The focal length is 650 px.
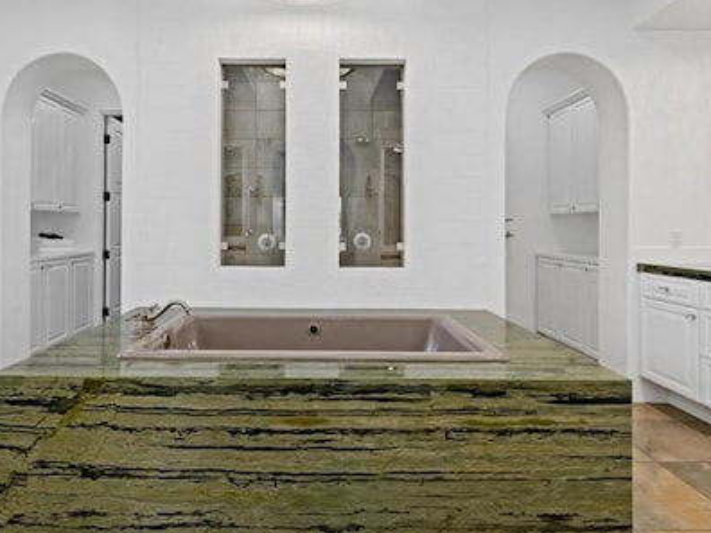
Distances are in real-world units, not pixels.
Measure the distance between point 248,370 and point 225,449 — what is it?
0.26 meters

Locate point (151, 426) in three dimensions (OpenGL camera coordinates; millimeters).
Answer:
(-649, -505, -2050)

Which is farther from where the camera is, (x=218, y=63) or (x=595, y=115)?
(x=595, y=115)

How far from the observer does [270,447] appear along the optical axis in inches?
81.3

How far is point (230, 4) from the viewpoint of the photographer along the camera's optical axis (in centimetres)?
381

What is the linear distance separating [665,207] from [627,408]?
7.54ft

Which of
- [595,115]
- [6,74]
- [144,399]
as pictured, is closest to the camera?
[144,399]

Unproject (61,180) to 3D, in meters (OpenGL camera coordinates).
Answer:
(-2.42, 0.71, -5.19)

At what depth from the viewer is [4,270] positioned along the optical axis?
3.80 m

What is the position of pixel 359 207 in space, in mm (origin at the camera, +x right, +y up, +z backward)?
(21, 366, -4000)

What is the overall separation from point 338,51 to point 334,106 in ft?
1.10

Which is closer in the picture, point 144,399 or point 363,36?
point 144,399

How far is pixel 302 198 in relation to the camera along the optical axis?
12.9 ft

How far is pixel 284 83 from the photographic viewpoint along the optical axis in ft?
12.8

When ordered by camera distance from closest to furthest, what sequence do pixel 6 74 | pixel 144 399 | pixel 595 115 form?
pixel 144 399 < pixel 6 74 < pixel 595 115

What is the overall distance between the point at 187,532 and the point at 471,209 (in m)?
2.54

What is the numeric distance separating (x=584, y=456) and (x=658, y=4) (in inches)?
107

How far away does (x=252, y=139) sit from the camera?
393cm

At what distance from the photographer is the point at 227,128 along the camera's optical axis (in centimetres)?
391

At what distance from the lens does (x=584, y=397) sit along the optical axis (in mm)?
2105

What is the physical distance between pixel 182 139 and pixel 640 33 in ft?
9.20

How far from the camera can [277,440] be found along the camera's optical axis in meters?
2.07

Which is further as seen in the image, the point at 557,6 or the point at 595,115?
the point at 595,115
